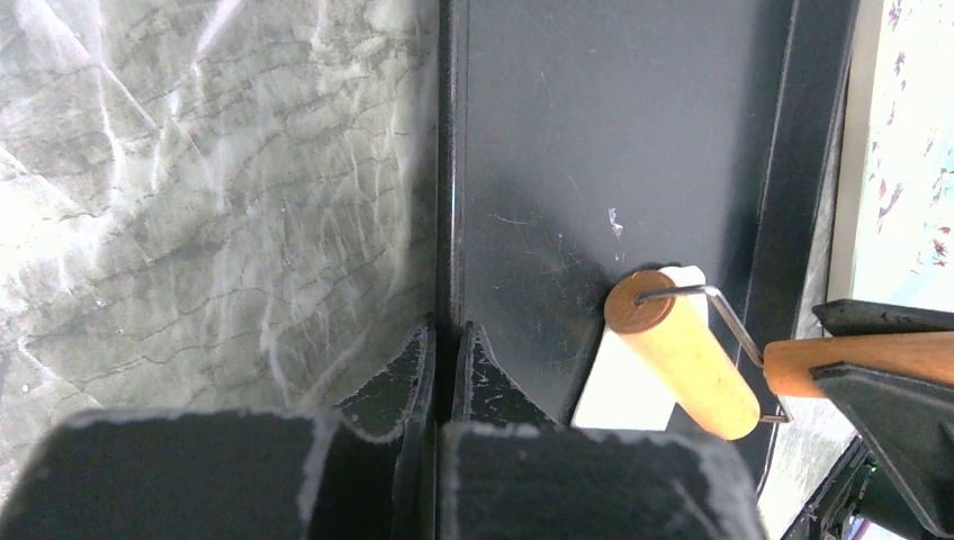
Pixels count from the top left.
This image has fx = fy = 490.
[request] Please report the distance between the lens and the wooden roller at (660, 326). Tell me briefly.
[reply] Depth: 182 mm.
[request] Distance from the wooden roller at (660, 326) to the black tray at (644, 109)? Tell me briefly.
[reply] Around 87 mm, point to point.
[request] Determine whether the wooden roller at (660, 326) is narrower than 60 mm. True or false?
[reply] true
